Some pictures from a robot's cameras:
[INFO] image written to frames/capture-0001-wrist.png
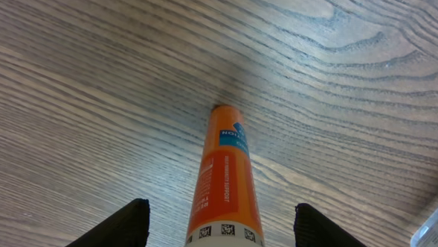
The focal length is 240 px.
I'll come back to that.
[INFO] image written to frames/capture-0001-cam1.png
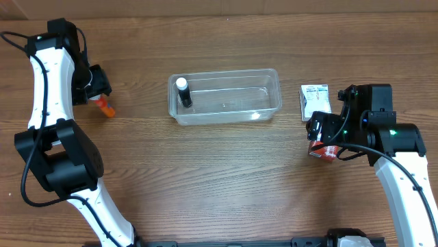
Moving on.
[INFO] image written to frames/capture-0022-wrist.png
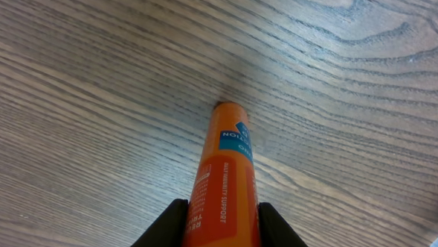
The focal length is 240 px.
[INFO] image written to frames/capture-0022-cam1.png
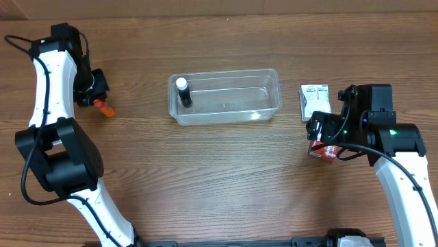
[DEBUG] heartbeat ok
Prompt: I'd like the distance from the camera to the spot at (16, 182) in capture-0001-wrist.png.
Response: about 22.2 cm

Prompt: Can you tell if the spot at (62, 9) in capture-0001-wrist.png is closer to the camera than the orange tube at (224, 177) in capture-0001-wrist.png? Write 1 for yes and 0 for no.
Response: 0

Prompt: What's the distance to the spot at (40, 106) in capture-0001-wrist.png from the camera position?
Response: about 19.4 cm

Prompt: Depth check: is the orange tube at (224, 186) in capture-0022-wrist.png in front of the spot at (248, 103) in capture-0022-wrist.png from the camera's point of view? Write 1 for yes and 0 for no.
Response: 1

